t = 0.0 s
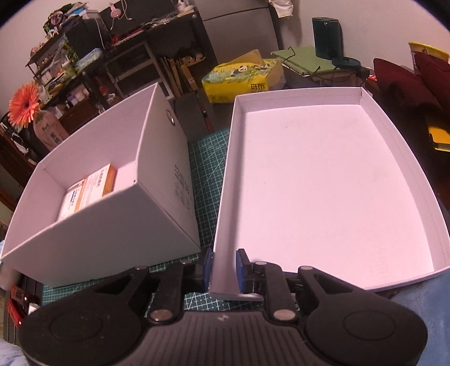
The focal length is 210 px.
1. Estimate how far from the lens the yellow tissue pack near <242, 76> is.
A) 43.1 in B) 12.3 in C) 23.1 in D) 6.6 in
B
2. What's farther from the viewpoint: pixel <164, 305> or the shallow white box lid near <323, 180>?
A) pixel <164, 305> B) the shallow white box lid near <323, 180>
B
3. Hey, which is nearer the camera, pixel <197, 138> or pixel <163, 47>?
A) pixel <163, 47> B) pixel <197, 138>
B
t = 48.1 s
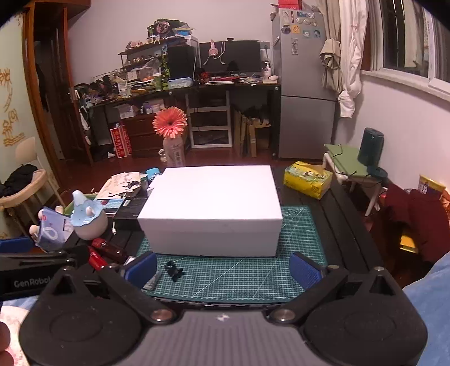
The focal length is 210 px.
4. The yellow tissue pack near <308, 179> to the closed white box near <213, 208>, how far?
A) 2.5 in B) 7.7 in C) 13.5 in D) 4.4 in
C
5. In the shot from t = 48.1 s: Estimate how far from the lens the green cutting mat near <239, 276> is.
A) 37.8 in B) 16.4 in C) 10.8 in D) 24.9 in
B
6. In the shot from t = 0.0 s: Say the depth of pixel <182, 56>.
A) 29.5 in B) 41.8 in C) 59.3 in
C
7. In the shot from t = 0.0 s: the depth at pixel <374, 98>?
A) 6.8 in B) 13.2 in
B
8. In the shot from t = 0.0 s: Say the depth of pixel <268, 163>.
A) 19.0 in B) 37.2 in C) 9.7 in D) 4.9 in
C
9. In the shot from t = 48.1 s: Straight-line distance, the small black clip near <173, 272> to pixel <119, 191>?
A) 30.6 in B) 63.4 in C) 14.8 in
C
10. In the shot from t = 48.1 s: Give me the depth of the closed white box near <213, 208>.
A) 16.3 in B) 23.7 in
A
